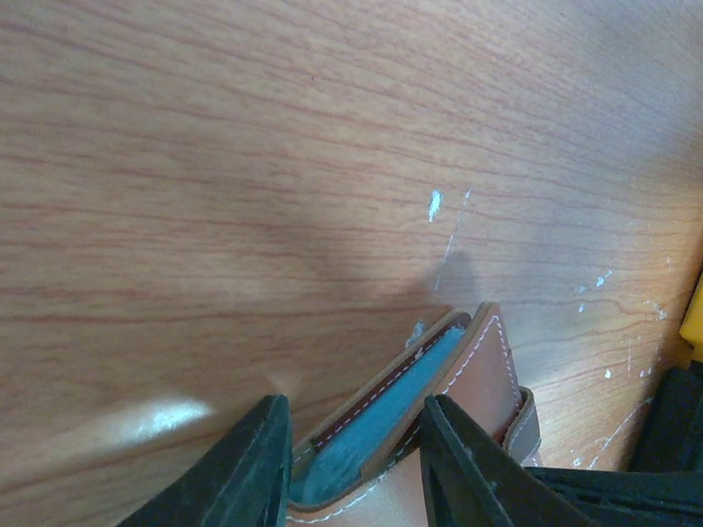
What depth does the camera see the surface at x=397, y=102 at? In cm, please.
10.0 cm
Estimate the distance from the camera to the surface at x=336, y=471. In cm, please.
9.2 cm
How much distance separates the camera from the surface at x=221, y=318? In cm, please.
8.5 cm
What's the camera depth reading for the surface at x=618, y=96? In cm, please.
16.3 cm
